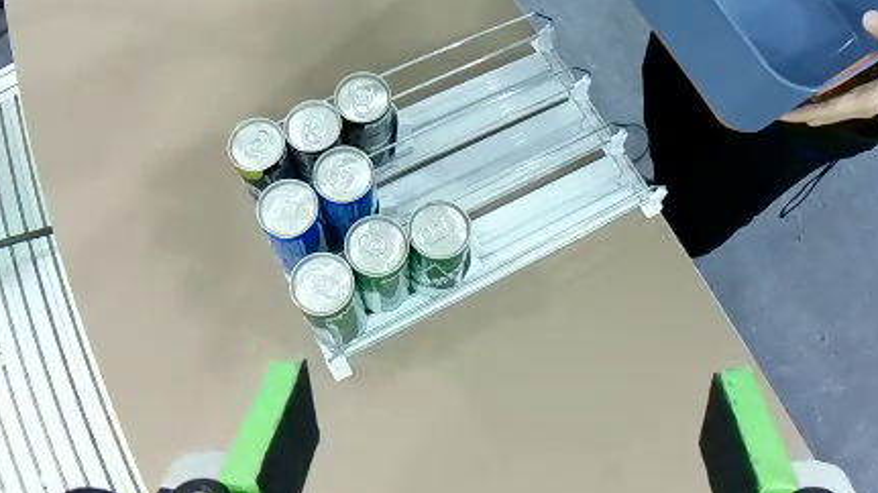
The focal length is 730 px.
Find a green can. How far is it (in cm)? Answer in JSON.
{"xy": [441, 227], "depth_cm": 59.4}
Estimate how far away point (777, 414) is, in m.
0.691
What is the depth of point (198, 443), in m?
0.630
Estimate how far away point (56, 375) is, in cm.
75.5
